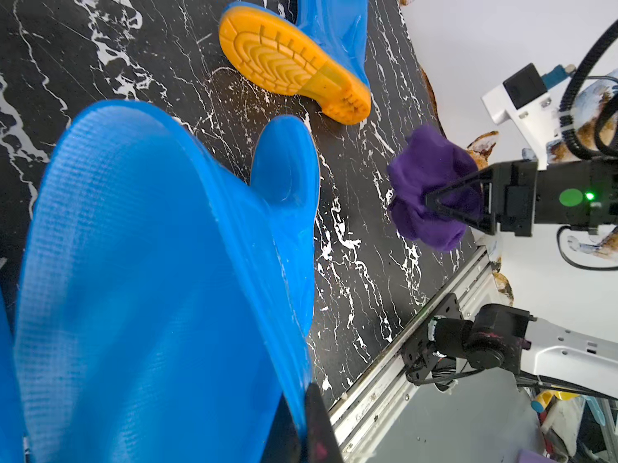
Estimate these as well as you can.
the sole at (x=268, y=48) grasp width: 3.0 inches
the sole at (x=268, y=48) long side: 8.7 inches
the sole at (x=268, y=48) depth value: 12.7 inches
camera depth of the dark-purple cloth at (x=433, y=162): 12.5 inches
